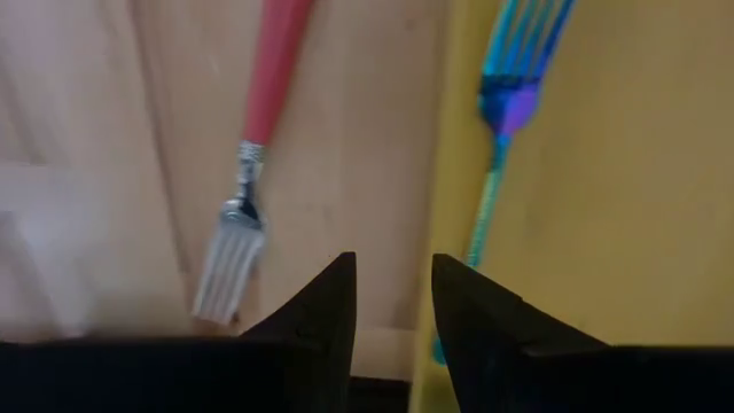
Depth-wise, along the approach, the blue-teal fork lies in front of the fingers by 7.4 centimetres.
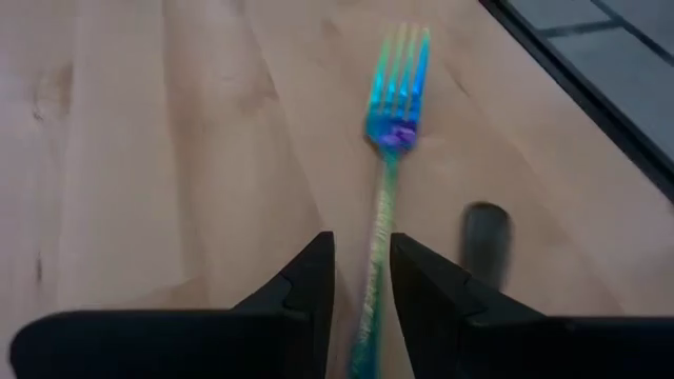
Depth-wise, along the approach, the blue fork lies in front of the fingers by 6.8 centimetres.
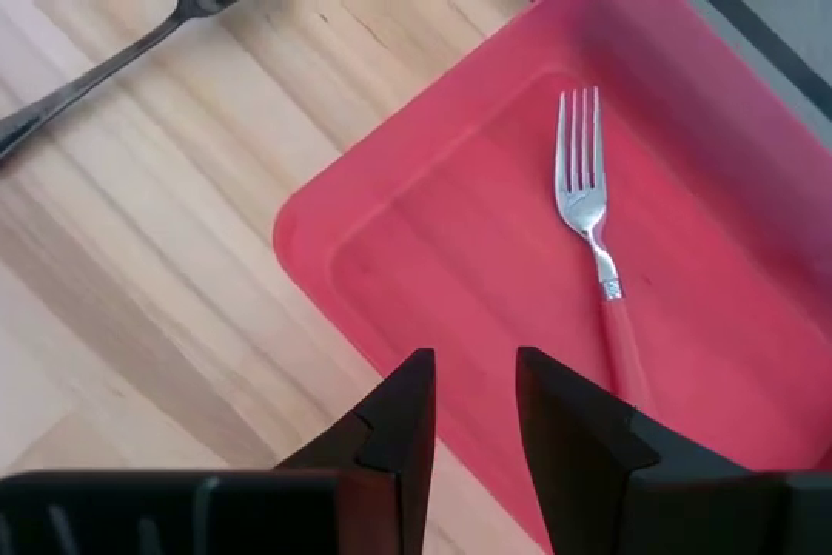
Depth-wise, along the approach, the red tray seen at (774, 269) lies in front of the fingers by 14.0 centimetres.
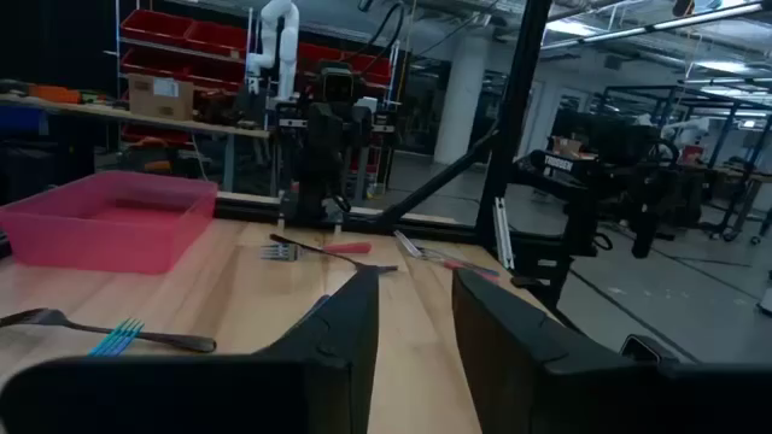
Depth-wise, along the approach, the utensil seen at (39, 317) lies in front of the fingers by 21.0 centimetres.
